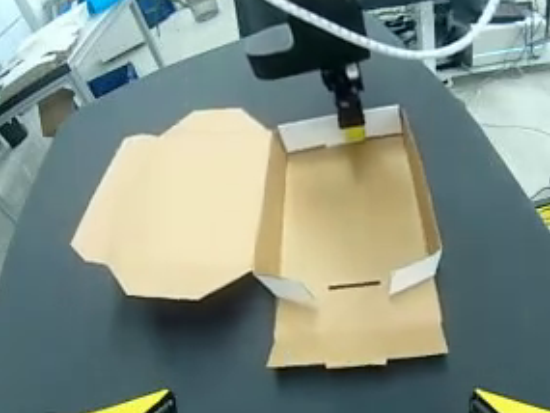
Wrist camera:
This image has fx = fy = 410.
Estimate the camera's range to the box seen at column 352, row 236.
Approx. 14.9 inches
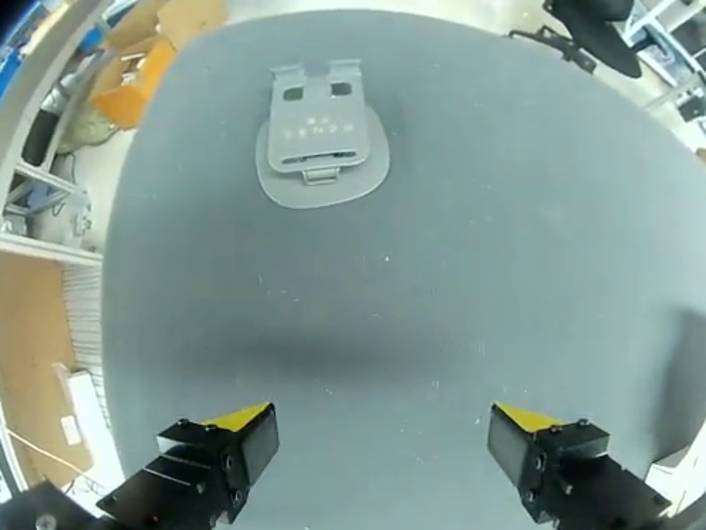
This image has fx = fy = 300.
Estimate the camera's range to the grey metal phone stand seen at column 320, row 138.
Approx. 6.5 inches
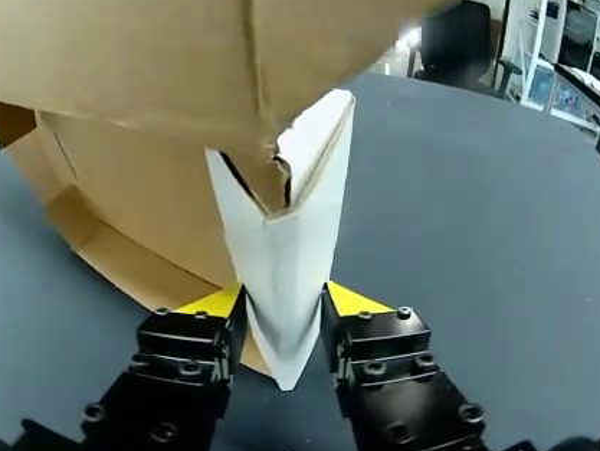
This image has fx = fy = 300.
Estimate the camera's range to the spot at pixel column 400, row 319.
Approx. 3.4 inches
